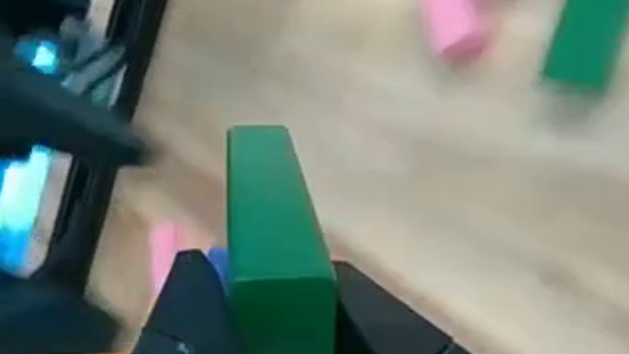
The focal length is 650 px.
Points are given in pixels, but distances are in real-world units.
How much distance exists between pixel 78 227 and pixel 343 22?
354 millimetres

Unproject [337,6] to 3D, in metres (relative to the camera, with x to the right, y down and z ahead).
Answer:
(0.013, -0.106, 0.405)

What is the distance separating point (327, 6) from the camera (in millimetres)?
413

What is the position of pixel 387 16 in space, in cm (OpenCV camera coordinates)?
(4.0, -9.1, 37.3)

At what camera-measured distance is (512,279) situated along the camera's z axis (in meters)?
0.295

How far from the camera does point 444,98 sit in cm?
33.6

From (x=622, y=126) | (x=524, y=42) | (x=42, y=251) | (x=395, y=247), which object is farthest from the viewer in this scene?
(x=42, y=251)

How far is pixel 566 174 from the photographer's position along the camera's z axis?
0.283 meters

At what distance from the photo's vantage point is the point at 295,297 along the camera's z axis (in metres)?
0.089

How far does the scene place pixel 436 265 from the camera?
1.069ft

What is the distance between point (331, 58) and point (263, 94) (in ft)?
0.221

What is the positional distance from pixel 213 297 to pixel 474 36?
0.257 metres

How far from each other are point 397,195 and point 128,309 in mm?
314

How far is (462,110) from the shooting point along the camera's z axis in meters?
0.327

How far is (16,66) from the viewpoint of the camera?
5.26 inches

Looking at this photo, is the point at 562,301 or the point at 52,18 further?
the point at 52,18

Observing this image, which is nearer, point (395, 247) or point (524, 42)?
point (524, 42)

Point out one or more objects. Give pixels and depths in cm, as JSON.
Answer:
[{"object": "green block", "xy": [277, 267], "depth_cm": 9.0}]
